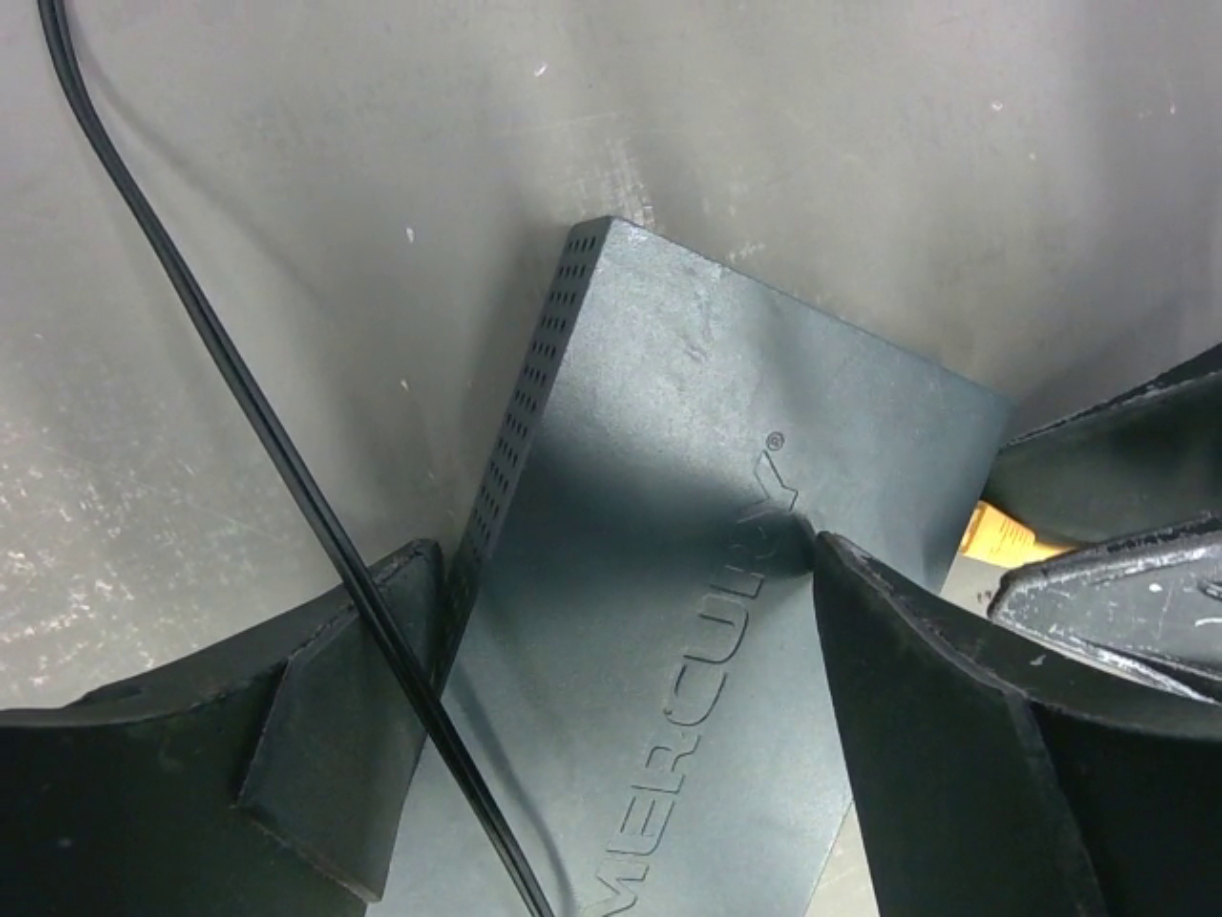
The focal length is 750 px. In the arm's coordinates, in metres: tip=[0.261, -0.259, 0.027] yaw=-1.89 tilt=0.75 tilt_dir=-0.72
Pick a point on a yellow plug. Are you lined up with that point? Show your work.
Yellow plug: at (999, 539)
Spot straight below the gripper: (625, 555)
Error right in the image ≈ 0.094 m
Error up in the image ≈ -0.007 m, ignoring height (the point only appears above the landing spot because of the viewpoint)
Image right, in the arm's axes = (cos(yaw), sin(yaw)) = (cos(-1.89), sin(-1.89)) = (-0.314, -0.949)
Image up, in the arm's axes = (-sin(yaw), cos(yaw)) = (0.949, -0.314)
Move = error right · image right + error up · image up = 0.094 · (-0.314, -0.949) + (-0.007) · (0.949, -0.314) = (-0.036, -0.087) m
Goal = tip + move = (0.261, -0.259) + (-0.036, -0.087) = (0.225, -0.346) m
Distance to move = √((-0.036)² + (-0.087)²) = 0.094 m
Lined up (within 0.02 m)? 0.094 ≥ 0.02, so no
